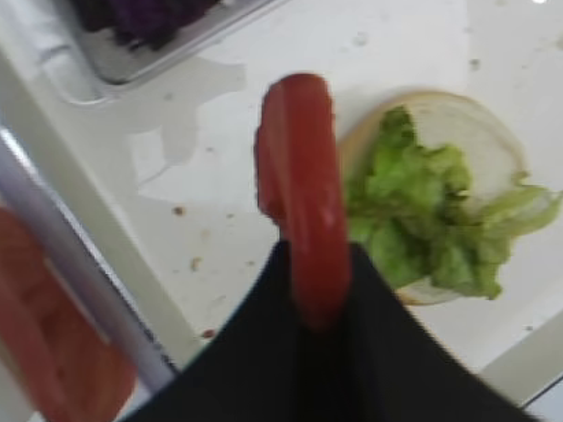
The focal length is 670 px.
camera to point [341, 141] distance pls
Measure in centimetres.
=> 27.4 cm
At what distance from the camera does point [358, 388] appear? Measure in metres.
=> 0.076 m
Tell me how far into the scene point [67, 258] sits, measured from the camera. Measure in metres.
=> 0.239 m
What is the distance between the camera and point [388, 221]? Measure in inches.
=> 10.5 in
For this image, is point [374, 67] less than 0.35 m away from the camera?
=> Yes
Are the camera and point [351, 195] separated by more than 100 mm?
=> Yes
